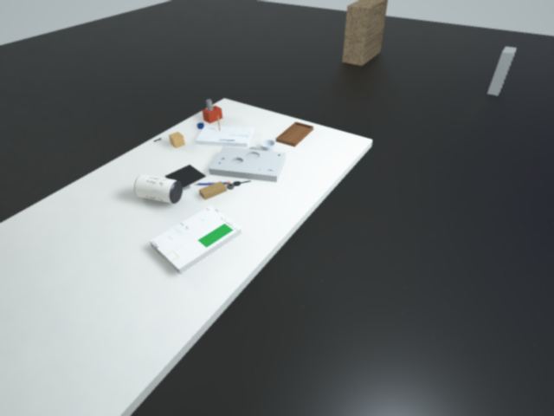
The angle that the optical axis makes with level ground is 40°.
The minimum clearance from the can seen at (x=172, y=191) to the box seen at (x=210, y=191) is 1.8in.
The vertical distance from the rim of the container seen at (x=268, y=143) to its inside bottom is 0.8in.
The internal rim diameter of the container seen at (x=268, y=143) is 1.9in.
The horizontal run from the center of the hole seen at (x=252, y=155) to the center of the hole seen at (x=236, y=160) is 2.1in.
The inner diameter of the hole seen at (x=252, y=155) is 2.0in.
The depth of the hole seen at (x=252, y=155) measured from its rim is 0.3in.
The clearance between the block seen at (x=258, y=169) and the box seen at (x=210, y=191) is 1.9in.
